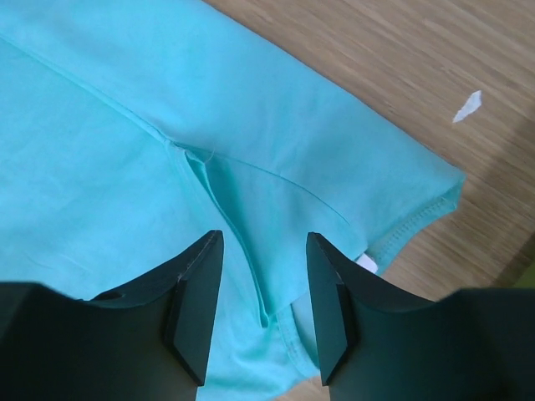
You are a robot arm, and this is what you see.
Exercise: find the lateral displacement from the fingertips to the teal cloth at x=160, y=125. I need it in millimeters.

90 millimetres left.

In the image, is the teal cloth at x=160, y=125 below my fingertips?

No.

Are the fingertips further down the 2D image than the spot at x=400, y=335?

No.

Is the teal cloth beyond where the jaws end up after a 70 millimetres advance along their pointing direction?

Yes.

